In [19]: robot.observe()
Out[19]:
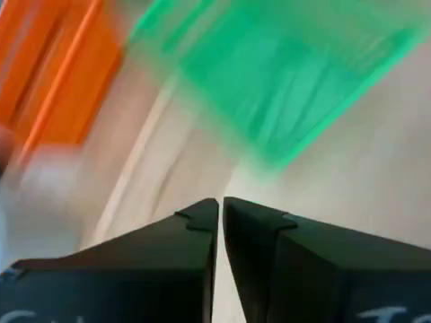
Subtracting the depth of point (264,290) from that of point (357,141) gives 14 centimeters.
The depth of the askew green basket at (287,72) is 24 centimeters.
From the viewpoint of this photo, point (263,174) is 23 centimeters away.
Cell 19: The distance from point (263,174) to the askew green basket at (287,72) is 8 centimeters.
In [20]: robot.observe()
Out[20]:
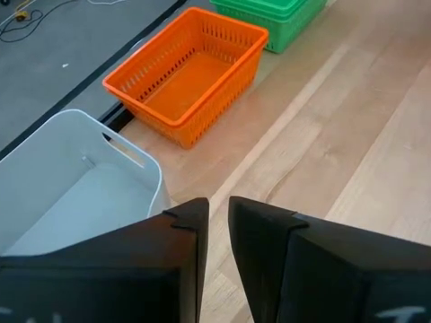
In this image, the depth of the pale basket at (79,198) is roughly 31 centimeters.
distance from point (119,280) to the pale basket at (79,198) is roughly 31 centimeters
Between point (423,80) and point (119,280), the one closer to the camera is point (119,280).
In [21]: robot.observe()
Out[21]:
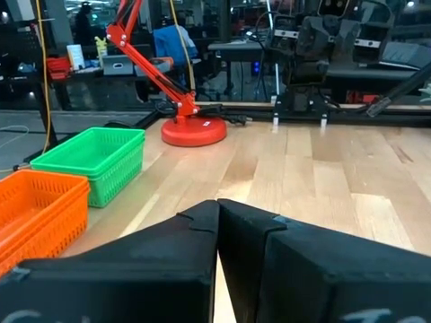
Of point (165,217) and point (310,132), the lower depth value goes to point (165,217).
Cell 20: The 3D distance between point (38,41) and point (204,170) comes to 212 centimeters.
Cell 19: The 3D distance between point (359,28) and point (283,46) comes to 6 centimeters.
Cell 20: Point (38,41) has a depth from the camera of 186 centimeters.
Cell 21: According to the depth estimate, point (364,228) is 37 centimeters from the camera.
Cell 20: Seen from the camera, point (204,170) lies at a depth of 31 centimeters.
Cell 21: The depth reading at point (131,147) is 46 centimeters.
